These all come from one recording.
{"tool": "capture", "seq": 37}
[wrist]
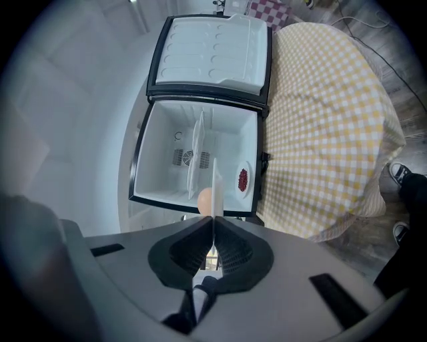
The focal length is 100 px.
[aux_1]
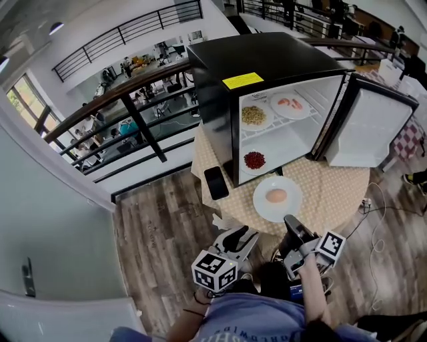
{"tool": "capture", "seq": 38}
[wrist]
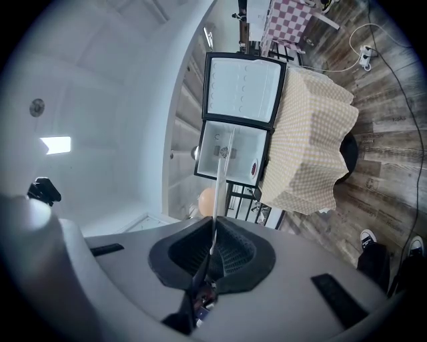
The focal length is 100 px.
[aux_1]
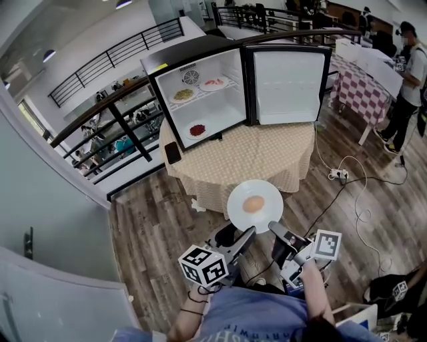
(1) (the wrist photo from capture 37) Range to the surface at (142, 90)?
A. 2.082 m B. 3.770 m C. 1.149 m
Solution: C
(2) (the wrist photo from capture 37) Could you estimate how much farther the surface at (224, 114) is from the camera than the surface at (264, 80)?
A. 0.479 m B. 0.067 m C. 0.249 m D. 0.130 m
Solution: D
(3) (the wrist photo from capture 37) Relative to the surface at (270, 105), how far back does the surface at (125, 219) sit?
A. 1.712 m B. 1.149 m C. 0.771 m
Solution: C
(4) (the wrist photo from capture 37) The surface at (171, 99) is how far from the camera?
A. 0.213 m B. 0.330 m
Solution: B
